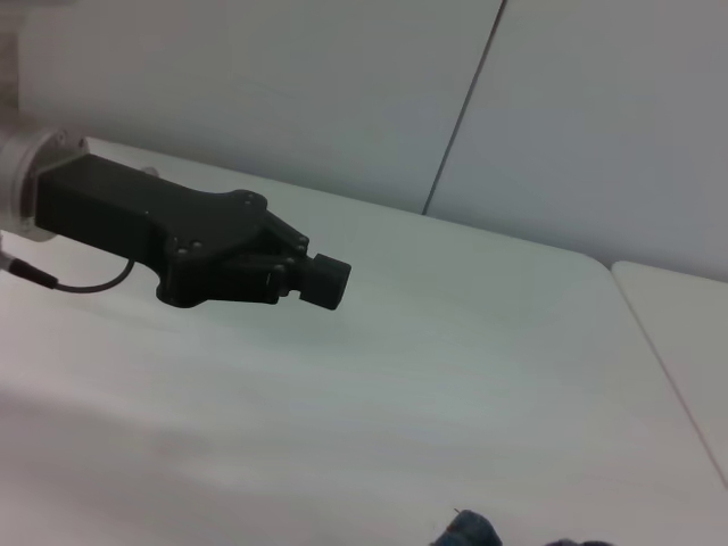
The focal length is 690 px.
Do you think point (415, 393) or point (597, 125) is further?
point (597, 125)

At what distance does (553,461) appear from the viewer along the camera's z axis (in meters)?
0.447

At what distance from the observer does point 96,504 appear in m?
0.338

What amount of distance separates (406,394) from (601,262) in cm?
33.9

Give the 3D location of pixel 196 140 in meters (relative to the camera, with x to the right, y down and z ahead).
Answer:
(-0.161, -0.124, 0.637)

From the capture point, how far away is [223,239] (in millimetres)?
293

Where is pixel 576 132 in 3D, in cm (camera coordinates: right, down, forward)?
(18.4, -12.8, 62.4)

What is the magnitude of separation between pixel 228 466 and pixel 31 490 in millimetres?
95

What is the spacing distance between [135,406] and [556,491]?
0.256 metres

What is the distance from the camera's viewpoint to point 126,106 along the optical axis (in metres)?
0.619

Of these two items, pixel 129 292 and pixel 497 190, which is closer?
pixel 129 292

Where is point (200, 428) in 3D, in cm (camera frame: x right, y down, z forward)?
(-9.6, 8.7, 39.1)

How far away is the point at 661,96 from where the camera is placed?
60.1 cm

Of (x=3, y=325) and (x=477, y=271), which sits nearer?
(x=3, y=325)

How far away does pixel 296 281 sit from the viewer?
0.313 m

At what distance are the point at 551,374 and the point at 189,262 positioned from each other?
0.325 meters

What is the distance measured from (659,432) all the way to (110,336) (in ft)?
1.254

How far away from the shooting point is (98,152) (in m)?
0.598

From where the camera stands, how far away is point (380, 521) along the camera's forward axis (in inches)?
14.71

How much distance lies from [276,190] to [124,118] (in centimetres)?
15.1

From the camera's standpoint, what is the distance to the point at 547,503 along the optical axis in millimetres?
418
